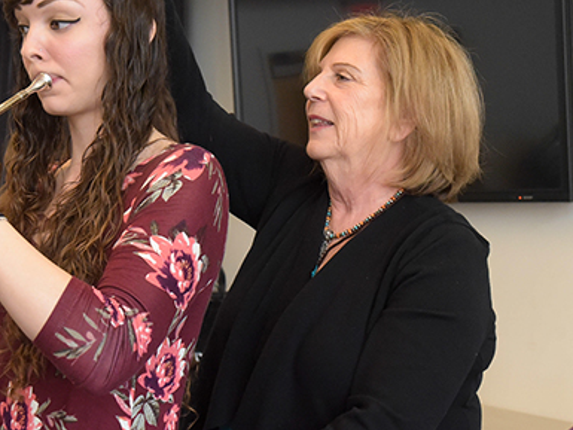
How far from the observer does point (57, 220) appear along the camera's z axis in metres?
1.11

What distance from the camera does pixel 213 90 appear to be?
417 cm

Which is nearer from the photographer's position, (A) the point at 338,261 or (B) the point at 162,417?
(B) the point at 162,417

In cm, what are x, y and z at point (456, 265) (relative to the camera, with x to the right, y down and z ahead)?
(22, 7, 129)

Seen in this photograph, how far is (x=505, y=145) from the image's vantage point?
8.98ft

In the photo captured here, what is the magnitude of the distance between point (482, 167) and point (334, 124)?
4.78 ft

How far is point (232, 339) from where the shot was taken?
142cm

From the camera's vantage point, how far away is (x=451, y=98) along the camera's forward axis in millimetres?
1454

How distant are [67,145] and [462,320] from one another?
0.57m

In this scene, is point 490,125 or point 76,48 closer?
point 76,48

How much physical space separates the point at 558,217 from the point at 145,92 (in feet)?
6.26

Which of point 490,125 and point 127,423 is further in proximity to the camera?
point 490,125

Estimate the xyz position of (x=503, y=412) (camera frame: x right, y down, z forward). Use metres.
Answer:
(0.63, 0.58, 2.85)

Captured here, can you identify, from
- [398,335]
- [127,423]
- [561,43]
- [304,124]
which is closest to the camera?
[127,423]

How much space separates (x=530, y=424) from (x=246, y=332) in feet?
5.00

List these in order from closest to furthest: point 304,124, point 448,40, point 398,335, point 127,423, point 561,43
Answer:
1. point 127,423
2. point 398,335
3. point 448,40
4. point 561,43
5. point 304,124

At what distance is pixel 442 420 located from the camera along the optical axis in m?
1.31

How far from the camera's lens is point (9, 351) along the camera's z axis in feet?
3.63

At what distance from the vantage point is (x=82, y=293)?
90cm

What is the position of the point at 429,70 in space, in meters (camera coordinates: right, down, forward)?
(0.21, -0.21, 1.45)

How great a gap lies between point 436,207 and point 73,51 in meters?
0.58

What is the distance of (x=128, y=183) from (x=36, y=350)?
0.21 meters

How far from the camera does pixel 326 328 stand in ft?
4.32
